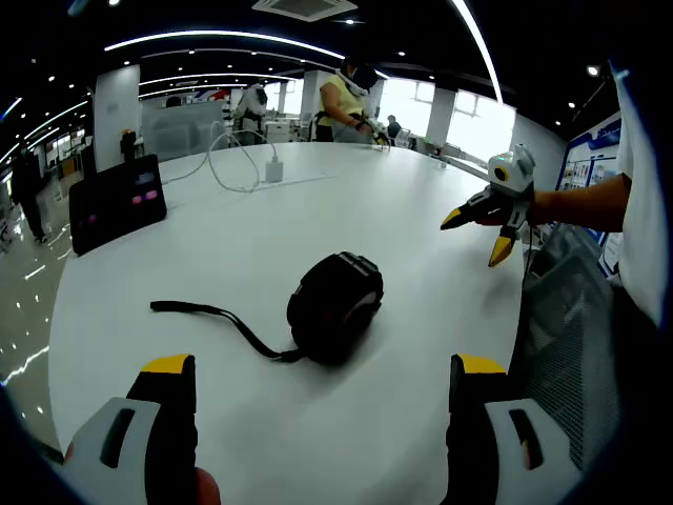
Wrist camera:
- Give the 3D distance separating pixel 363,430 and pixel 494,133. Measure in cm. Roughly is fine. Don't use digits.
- five hundred seventy-nine centimetres
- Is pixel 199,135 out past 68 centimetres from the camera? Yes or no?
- yes
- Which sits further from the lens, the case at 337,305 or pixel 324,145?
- pixel 324,145
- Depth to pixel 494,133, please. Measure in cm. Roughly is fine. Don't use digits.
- three hundred forty-five centimetres
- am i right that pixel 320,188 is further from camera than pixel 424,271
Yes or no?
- yes
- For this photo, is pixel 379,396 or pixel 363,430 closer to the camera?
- pixel 363,430
